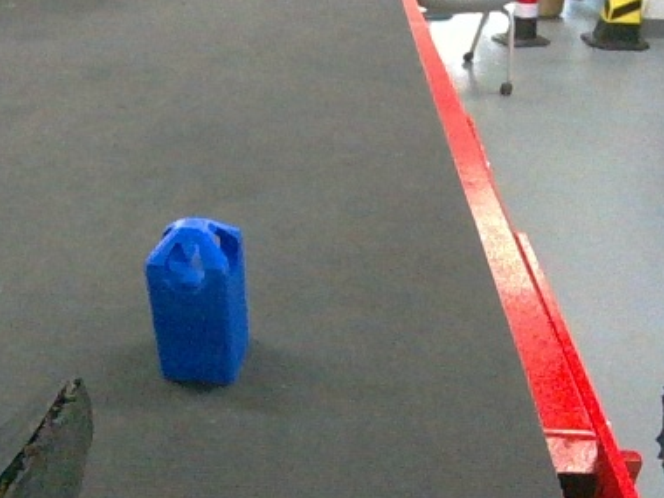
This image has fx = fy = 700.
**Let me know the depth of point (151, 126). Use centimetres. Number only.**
77.3

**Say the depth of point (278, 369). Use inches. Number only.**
16.4

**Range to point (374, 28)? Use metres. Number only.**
1.115

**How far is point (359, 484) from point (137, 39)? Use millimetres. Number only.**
891

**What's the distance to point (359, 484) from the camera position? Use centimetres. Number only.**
34.5

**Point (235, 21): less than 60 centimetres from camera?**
No

